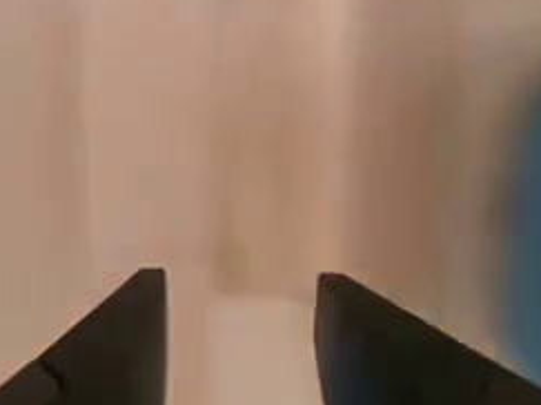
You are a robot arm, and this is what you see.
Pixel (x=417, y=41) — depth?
approximately 236 millimetres

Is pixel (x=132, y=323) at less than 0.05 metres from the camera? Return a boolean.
false

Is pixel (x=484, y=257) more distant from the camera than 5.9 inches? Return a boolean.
true

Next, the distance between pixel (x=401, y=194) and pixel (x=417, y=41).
approximately 50 millimetres

